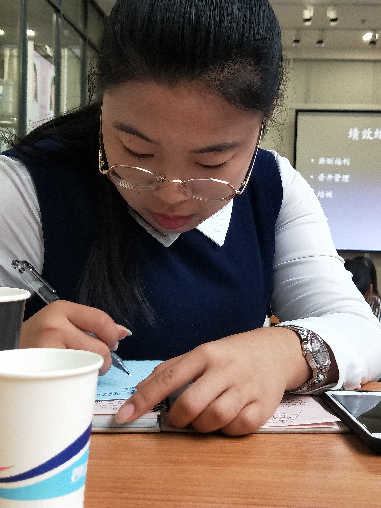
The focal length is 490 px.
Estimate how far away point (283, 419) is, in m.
0.498
